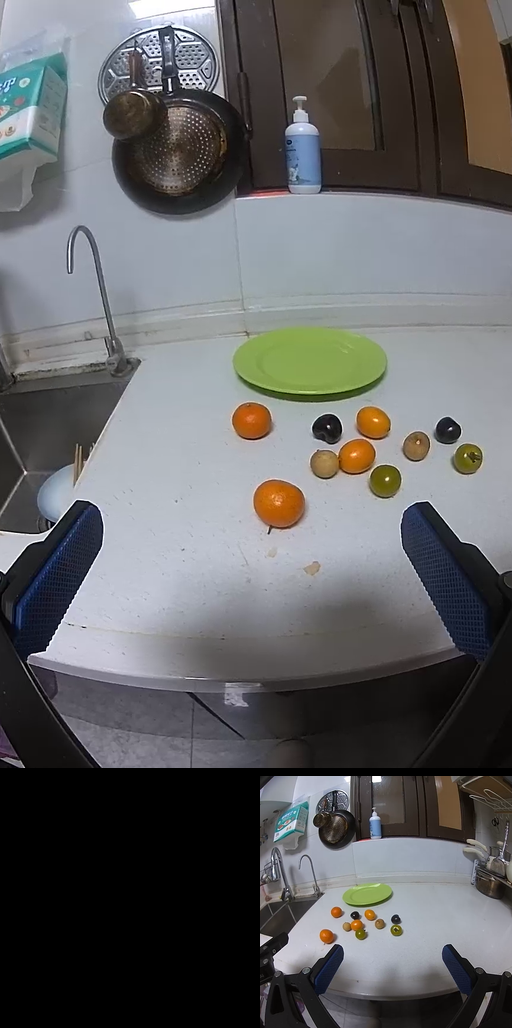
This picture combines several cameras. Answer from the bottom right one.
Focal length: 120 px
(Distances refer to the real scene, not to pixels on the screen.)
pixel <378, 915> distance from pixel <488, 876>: 0.575 m
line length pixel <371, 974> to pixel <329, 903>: 0.395 m
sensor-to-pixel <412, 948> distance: 0.259 m
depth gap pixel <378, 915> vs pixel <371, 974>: 0.182 m
